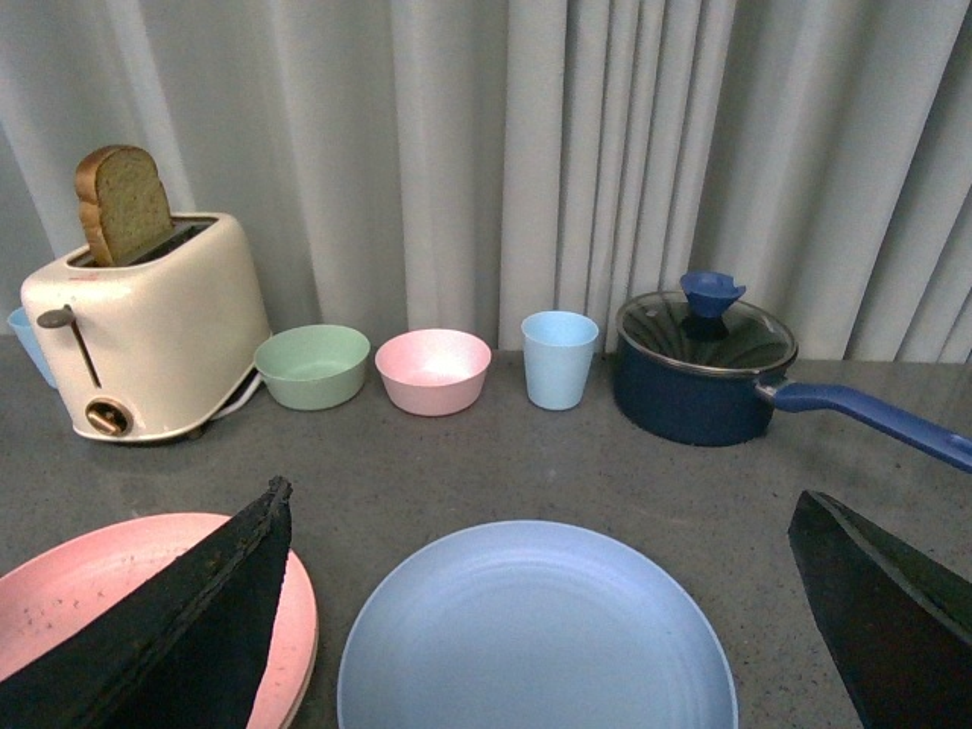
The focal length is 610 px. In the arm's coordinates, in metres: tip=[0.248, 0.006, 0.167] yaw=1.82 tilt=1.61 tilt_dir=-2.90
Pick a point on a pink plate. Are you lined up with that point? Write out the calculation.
Pink plate: at (55, 593)
Going straight down, the gripper lands: below the picture
Offset right in the picture ~ -0.296 m
Offset up in the picture ~ 0.200 m
Picture right, in the arm's axes = (cos(yaw), sin(yaw)) = (cos(1.82), sin(1.82)) = (-0.247, 0.969)
Picture up, in the arm's axes = (-sin(yaw), cos(yaw)) = (-0.969, -0.247)
Move = offset right * picture right + offset up * picture up = -0.296 * (-0.247, 0.969) + 0.200 * (-0.969, -0.247) = (-0.121, -0.336) m
Target = tip + move = (0.248, 0.006) + (-0.121, -0.336) = (0.127, -0.330) m
Length of the move = sqrt((-0.121)**2 + (-0.336)**2) = 0.357 m
Lined up (within 0.02 m)? 0.357 >= 0.02, so no
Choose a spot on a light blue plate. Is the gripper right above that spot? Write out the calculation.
Light blue plate: at (511, 623)
Going straight down, the gripper lands: below the picture
Offset right in the picture ~ 0.001 m
Offset up in the picture ~ 0.193 m
Picture right, in the arm's axes = (cos(yaw), sin(yaw)) = (cos(1.82), sin(1.82)) = (-0.247, 0.969)
Picture up, in the arm's axes = (-sin(yaw), cos(yaw)) = (-0.969, -0.247)
Move = offset right * picture right + offset up * picture up = 0.001 * (-0.247, 0.969) + 0.193 * (-0.969, -0.247) = (-0.187, -0.047) m
Target = tip + move = (0.248, 0.006) + (-0.187, -0.047) = (0.061, -0.041) m
Length of the move = sqrt((-0.187)**2 + (-0.047)**2) = 0.193 m
Lined up (within 0.02 m)? 0.193 >= 0.02, so no
